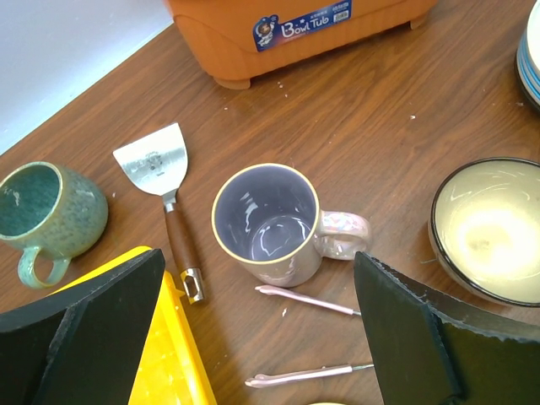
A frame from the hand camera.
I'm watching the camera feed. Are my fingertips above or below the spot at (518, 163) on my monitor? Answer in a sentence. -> The fingertips appear below the spot at (518, 163) in the picture.
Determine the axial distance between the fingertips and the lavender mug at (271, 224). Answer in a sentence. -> Along the tool axis, the lavender mug at (271, 224) sits beyond the tool tip by 0.141m.
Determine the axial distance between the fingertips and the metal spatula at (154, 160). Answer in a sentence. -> Along the tool axis, the metal spatula at (154, 160) sits beyond the tool tip by 0.241m.
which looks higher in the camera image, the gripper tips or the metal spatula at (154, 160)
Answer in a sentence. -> The metal spatula at (154, 160) is higher in the camera image.
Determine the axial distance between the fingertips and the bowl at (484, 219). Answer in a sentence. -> Along the tool axis, the bowl at (484, 219) sits beyond the tool tip by 0.124m.
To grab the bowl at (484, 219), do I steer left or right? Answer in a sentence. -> Horizontally, the bowl at (484, 219) is offset from the gripper to the right.
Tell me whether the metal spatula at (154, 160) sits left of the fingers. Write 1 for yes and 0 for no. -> 1
